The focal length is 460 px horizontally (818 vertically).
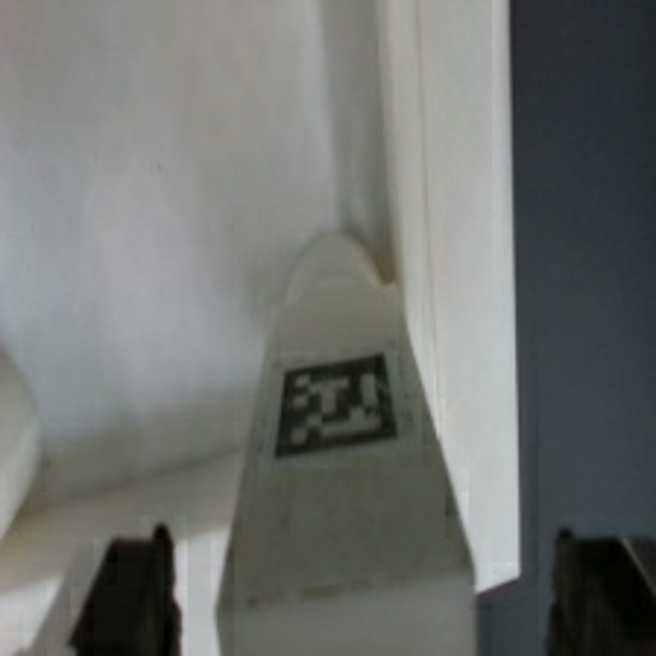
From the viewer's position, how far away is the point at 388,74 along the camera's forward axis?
0.112 metres

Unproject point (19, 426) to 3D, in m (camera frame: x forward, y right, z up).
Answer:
(0.140, -0.095, -0.018)

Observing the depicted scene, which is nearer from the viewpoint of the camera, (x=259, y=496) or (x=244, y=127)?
(x=259, y=496)

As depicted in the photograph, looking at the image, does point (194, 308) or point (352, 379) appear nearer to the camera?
point (352, 379)

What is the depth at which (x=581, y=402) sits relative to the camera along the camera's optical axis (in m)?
0.157

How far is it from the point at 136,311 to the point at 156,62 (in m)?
0.043

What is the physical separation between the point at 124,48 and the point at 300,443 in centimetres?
9.2

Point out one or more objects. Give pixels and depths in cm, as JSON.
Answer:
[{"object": "smooth white plastic leg", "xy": [329, 470], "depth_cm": 7.3}]

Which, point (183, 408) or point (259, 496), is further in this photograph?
point (183, 408)

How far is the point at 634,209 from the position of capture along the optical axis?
14.5 cm

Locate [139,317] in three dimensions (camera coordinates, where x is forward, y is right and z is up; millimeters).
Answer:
(145, -61, 1)

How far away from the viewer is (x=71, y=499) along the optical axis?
0.155m

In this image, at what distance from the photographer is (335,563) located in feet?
0.200

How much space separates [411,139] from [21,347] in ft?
0.409

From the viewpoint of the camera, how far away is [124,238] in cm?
14.1

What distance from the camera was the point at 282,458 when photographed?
0.253ft

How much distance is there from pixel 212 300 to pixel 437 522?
0.326ft

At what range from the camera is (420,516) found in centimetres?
6.4
